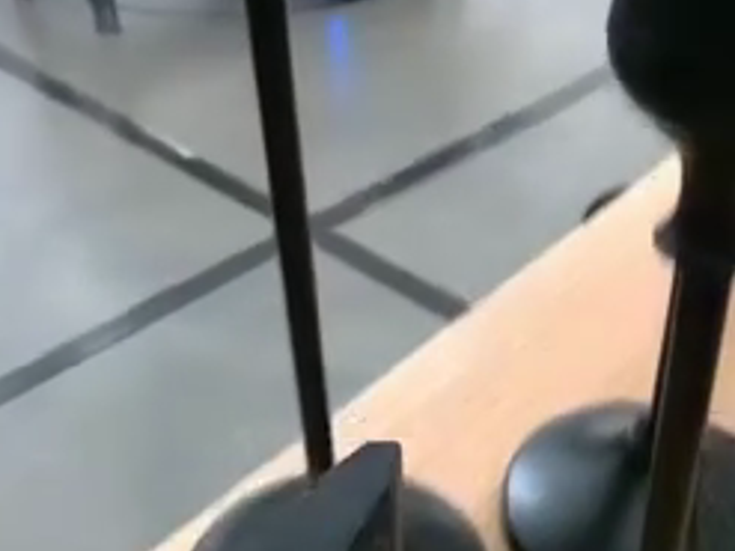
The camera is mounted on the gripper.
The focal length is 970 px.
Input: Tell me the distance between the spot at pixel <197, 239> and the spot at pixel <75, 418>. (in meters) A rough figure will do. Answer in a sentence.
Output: They're about 0.6 m apart.
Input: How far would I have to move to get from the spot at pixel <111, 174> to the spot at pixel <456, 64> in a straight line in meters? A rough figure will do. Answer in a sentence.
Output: I'd say 1.1 m.
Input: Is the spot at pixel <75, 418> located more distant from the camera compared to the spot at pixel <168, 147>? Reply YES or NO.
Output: NO
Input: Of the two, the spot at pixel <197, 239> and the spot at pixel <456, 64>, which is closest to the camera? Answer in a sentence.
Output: That's the spot at pixel <197, 239>.
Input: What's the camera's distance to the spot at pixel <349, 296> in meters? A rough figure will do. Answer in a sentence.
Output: That's 2.0 m.
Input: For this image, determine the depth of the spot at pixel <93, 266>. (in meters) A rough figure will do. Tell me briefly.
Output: Around 2.1 m.
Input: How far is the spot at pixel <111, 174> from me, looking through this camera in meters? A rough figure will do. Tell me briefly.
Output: Approximately 2.5 m.
